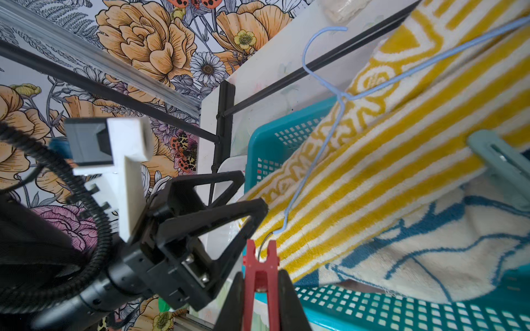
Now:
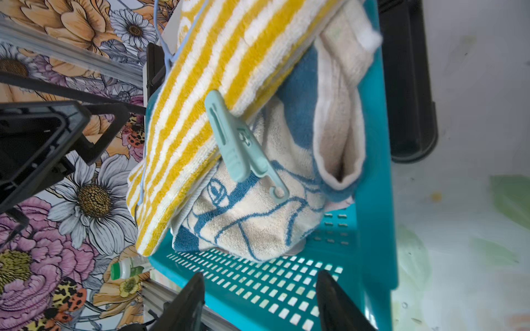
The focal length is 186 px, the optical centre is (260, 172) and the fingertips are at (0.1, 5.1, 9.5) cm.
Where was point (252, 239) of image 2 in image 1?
[440, 276]
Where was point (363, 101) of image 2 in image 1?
out of view
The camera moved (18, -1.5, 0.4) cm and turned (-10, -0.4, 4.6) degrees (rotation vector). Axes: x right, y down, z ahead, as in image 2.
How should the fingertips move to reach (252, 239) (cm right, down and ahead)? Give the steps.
Same point in image 1: (440, 276)
Lens distortion: small
Corrected for the turn = (440, 276) rotated by (10, 0.4, -4.6) degrees = (436, 224)
Disparity in x = 436 - 252 = 184 px
Pixels from centre = 436 - 260 = 176 px
Depth = (focal length * move right - pixels from centre * move ahead) / disparity = (186 * 18 - 176 * 0.4) / 184 = (3348 - 70.4) / 184 = 3277.6 / 184 = 17.8 cm
Right of the camera: about -0.7 cm
Down from the camera: about 6.0 cm
From the fingertips = (right, down, depth) - fingertips = (-0.7, 6.0, 17.8) - (0.1, 5.1, 9.5) = (-0.8, 0.9, 8.3) cm
Between the fingers? no
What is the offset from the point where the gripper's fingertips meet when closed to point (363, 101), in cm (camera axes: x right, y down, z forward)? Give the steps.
Same point in image 1: out of view, so can't triangulate
Depth by eye: about 9.2 cm
Right of the camera: about 5.1 cm
Down from the camera: about -3.3 cm
From the fingertips = (right, down, depth) - fingertips = (5.1, -3.3, 9.2) - (0.1, 5.1, 9.5) = (5.0, -8.4, -0.3) cm
Between the fingers? no
